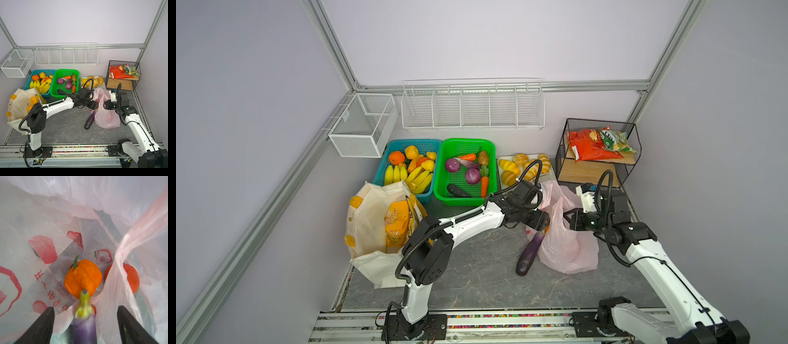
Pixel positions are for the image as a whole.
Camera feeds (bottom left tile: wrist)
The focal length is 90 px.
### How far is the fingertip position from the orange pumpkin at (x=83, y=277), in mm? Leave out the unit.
69

